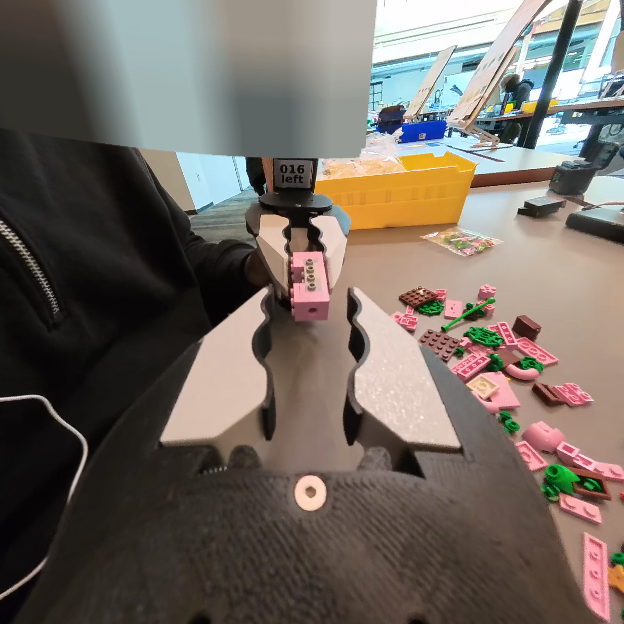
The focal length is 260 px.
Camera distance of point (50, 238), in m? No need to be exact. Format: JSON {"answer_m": 0.19}
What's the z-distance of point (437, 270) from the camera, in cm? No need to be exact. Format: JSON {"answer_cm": 37}
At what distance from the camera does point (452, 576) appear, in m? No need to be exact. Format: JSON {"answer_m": 0.04}
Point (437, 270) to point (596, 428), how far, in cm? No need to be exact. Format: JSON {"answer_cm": 24}
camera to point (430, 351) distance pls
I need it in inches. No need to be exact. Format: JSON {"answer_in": 4}
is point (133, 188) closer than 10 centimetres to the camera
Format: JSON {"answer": false}
